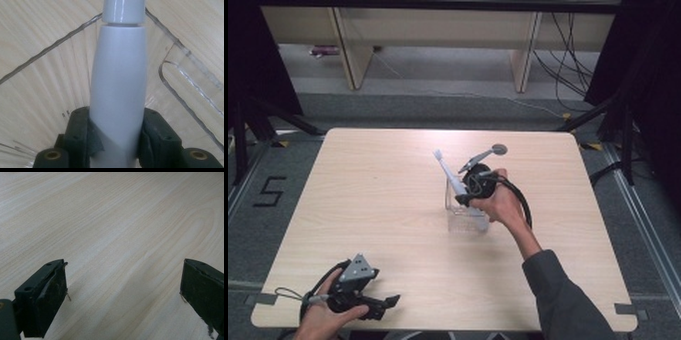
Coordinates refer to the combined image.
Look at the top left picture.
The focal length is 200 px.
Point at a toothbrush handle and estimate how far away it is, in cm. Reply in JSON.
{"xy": [116, 100], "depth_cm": 7.9}
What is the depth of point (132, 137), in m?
0.087
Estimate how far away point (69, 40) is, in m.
0.212
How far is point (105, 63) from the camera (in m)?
0.077
